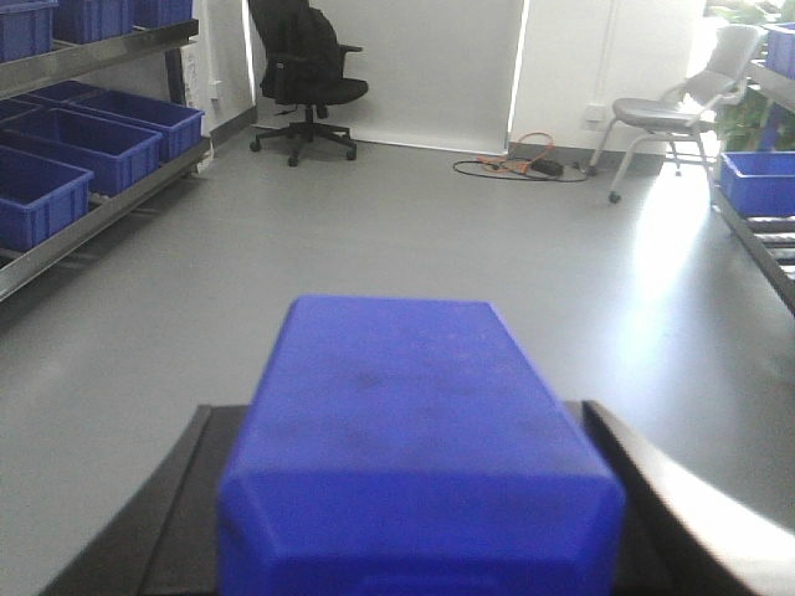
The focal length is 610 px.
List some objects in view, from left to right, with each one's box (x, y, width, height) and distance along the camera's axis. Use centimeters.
metal shelf rack: [0, 20, 210, 282]; 192.6 cm
black office chair: [248, 0, 120, 166]; 338.7 cm
black backpack: [261, 7, 81, 90]; 338.3 cm
orange cable: [476, 132, 79, 43]; 373.8 cm

